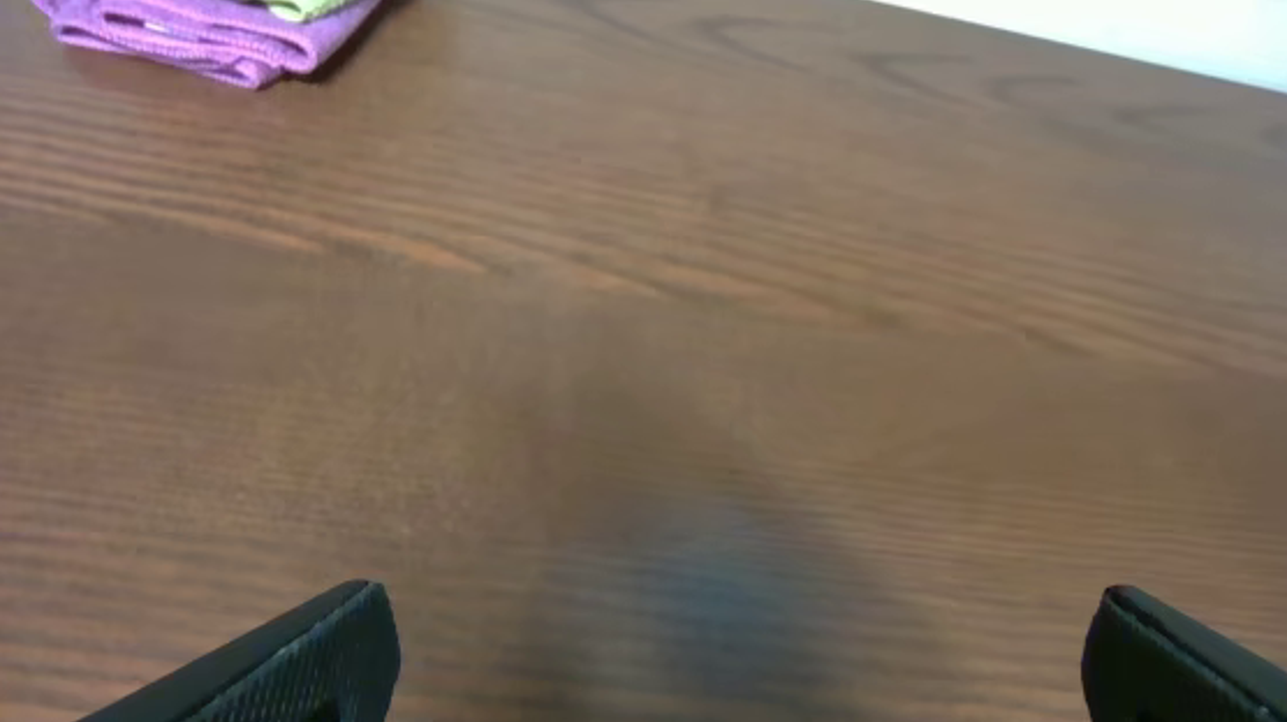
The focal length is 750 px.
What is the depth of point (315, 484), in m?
0.23
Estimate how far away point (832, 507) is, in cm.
26.7
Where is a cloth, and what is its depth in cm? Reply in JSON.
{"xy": [119, 10], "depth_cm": 32.6}
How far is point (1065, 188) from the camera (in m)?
0.45
